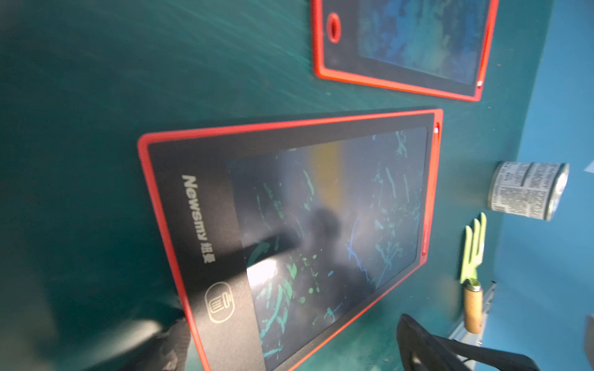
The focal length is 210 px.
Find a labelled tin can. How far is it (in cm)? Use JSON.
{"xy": [527, 188], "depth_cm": 26.9}
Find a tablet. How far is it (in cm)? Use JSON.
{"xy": [294, 207], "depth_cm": 11.4}
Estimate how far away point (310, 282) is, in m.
0.133
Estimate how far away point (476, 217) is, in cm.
29.7
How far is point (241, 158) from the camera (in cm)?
9.3
